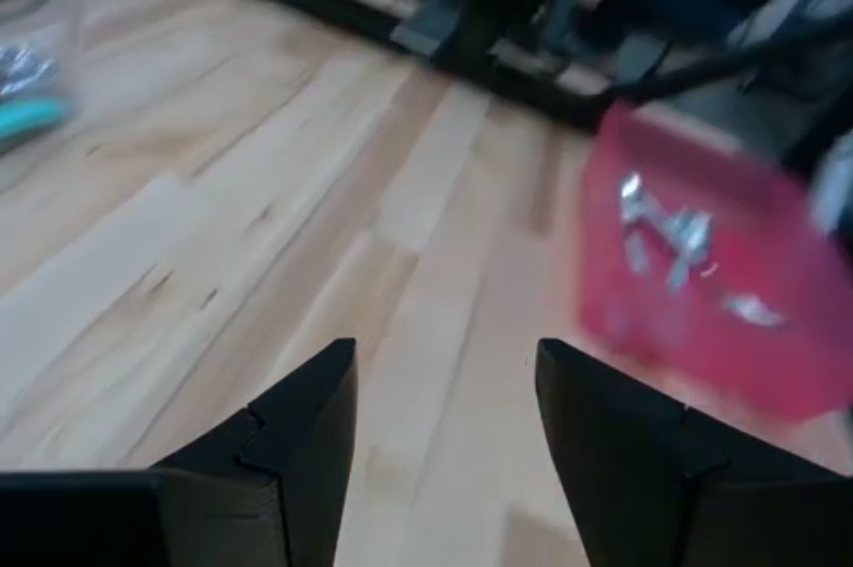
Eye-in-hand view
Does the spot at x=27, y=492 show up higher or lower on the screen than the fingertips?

lower

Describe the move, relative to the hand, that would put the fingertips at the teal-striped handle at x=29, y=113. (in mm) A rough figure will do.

237mm left, 31mm up and 248mm forward

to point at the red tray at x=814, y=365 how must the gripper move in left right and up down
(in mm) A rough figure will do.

234mm right and 106mm down

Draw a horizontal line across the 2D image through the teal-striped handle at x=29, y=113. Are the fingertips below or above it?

below

